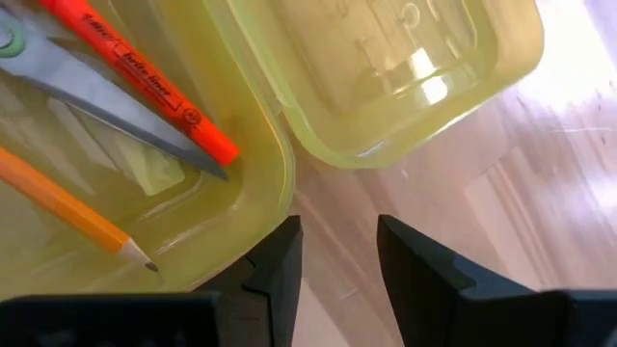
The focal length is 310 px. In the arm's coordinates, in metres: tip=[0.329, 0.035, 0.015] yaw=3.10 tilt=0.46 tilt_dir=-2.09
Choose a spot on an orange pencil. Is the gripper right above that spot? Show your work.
Orange pencil: pixel (37, 187)
Going straight down, the gripper lands at: (325, 220)
Offset right in the image: about -0.096 m
Offset up in the image: about 0.013 m
Image right, in the arm's axes = (cos(yaw), sin(yaw)) = (cos(3.10), sin(3.10)) = (-0.999, 0.042)
Image up, in the arm's axes = (-sin(yaw), cos(yaw)) = (-0.042, -0.999)
Move = offset right * image right + offset up * image up = -0.096 * (-0.999, 0.042) + 0.013 * (-0.042, -0.999) = (0.095, -0.017) m
Target = tip + move = (0.329, 0.035) + (0.095, -0.017) = (0.424, 0.018) m
Length of the move = sqrt(0.095^2 + (-0.017)^2) = 0.097 m
Lined up (within 0.02 m)? 0.097 >= 0.02, so no
